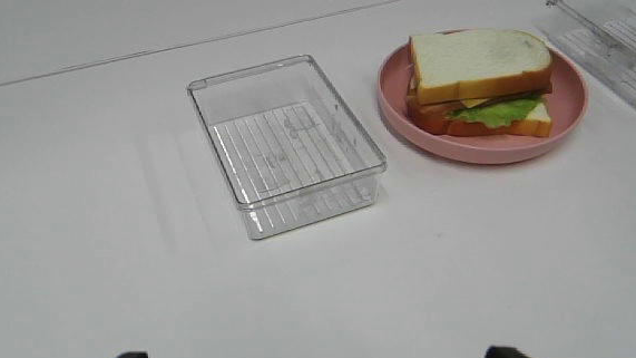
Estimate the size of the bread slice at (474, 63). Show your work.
Physical span ≈ 13.3 cm
Endpoints: (414, 70), (550, 55)
Apparent span = √((550 − 414)² + (70 − 55)²) = 137 px
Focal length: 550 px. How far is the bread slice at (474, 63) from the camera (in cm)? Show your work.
Distance = focal length × physical span ÷ apparent span = 550 × 13.3 ÷ 137 = 53.4 cm
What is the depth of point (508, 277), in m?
0.44
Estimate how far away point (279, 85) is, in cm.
58.1
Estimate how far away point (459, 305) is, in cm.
42.6
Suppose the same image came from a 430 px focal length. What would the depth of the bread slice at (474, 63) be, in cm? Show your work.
Distance = focal length × physical span ÷ apparent span = 430 × 13.3 ÷ 137 = 41.7 cm
